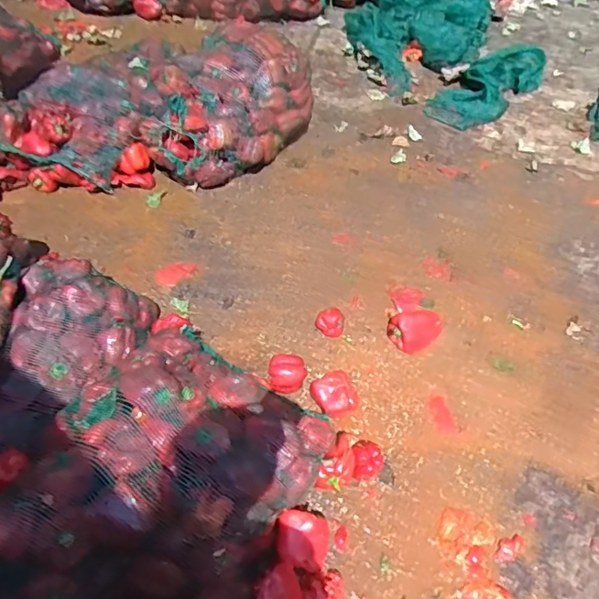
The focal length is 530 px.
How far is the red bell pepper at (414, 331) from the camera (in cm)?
141.9
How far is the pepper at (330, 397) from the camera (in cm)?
127.8
